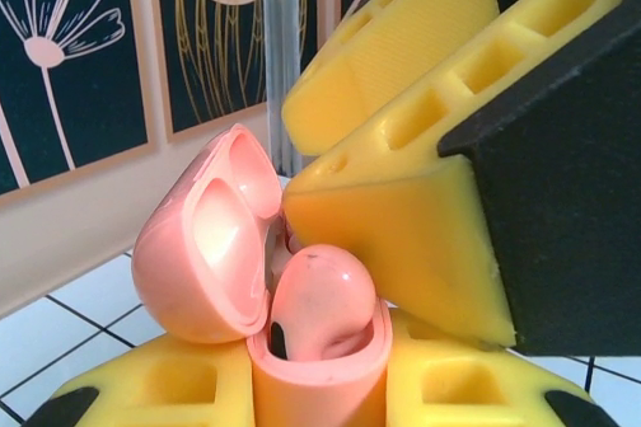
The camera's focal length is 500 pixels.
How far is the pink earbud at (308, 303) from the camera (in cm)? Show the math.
True span ~ 1.5 cm
Edges: (272, 303), (375, 303)
Span in the image = 375 - 272 = 103 px
Distance from the camera = focal length * true span / span in the image = 500 * 1.5 / 103 = 7.3 cm
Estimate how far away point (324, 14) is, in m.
0.788
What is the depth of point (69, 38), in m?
0.539
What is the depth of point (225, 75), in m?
0.757
